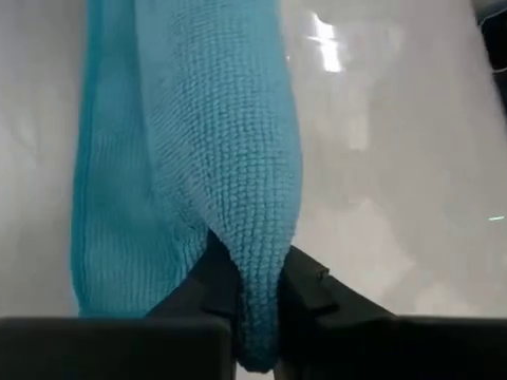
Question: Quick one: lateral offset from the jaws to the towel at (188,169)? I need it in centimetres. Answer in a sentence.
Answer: The TCP must translate sideways to align with the towel at (188,169), by 1.8 centimetres left.

